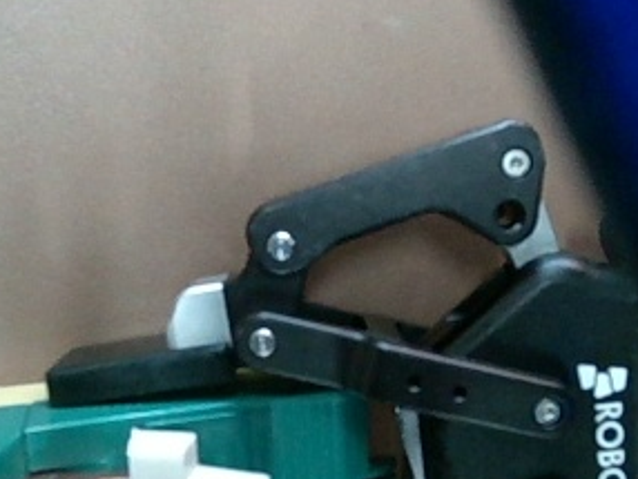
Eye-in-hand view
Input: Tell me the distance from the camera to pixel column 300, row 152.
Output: approximately 19.4 cm
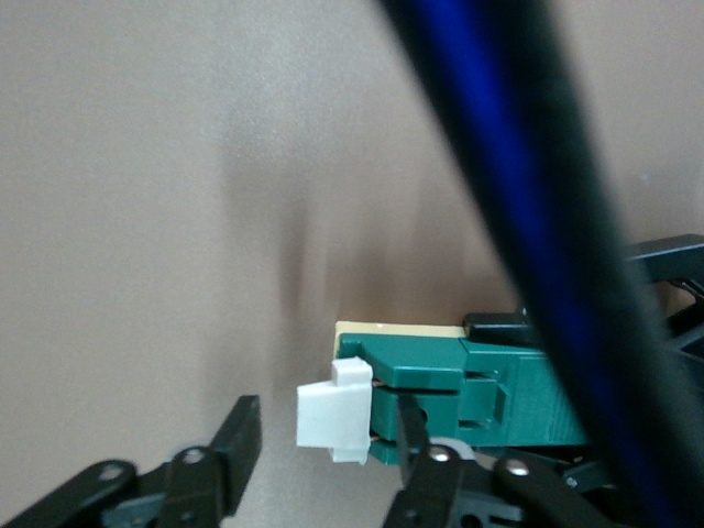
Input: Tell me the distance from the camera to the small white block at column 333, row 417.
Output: approximately 15.5 cm
